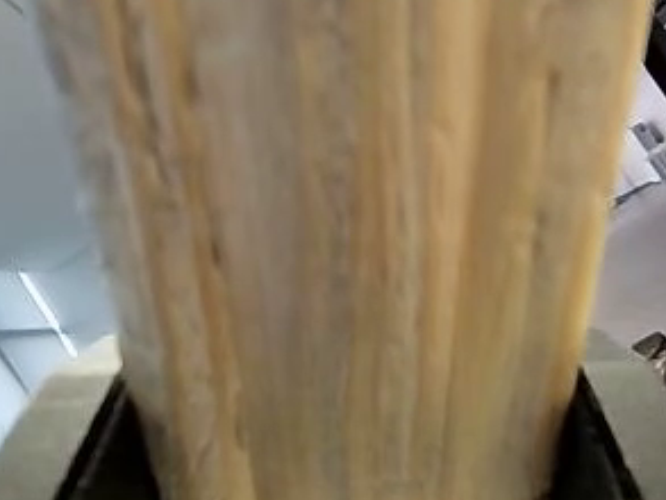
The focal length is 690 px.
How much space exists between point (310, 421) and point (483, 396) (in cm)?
1.7

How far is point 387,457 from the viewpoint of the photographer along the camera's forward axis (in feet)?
0.225

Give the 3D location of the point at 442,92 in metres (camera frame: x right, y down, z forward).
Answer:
(0.009, -0.012, 0.055)

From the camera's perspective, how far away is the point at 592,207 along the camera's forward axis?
0.202 feet

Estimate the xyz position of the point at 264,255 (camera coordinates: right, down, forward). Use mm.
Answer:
(-6, 1, 60)

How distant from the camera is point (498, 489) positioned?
0.072m

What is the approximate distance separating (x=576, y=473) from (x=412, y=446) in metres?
0.017

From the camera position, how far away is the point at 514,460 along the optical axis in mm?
70

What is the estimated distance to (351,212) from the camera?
0.058 m

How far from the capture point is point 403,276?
0.198ft

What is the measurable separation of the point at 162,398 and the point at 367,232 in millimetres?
26

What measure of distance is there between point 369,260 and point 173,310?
0.71 inches

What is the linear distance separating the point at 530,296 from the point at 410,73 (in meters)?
0.023

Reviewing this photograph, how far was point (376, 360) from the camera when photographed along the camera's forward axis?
2.49 inches

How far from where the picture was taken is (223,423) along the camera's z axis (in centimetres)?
6.6

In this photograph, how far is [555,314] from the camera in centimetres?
6.4

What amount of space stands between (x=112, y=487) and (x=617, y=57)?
2.34 inches

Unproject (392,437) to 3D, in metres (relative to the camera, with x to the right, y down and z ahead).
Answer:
(0.006, 0.019, 0.067)
